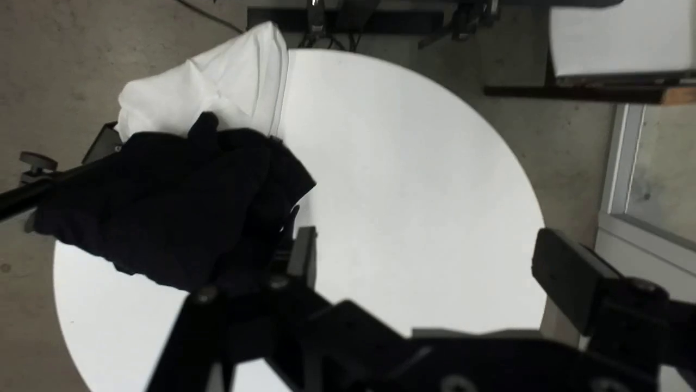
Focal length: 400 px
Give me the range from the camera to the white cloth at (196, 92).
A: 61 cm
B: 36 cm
A

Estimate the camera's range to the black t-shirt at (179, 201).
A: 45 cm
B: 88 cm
A

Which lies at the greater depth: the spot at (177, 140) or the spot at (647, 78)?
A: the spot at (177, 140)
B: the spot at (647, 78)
B

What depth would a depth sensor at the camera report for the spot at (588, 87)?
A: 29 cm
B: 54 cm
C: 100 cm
C

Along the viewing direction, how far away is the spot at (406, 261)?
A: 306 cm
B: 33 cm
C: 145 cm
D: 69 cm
D

